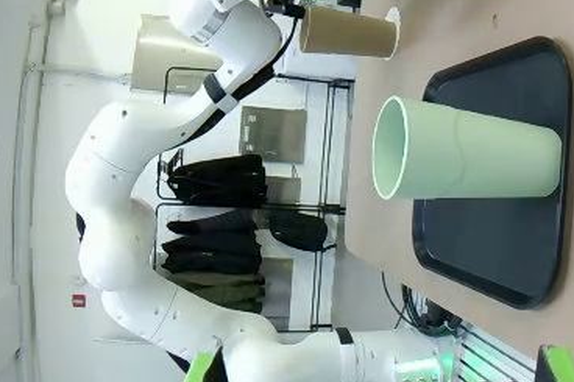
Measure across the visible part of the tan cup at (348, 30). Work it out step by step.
Physical span ≈ 6.9 cm
Edge pixels: (347, 53), (350, 13)
Span in the image = √((350 − 347)² + (53 − 13)²) = 40 px
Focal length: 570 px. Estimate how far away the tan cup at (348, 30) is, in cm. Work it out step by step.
Depth = focal length × physical span / span in the image = 570 × 6.9 / 40 = 98.3 cm
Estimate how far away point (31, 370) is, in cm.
373.3
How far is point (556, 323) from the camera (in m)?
0.492
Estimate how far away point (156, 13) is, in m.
3.965
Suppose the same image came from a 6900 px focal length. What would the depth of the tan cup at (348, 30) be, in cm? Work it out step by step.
Depth = focal length × physical span / span in the image = 6900 × 6.9 / 40 = 1190.2 cm
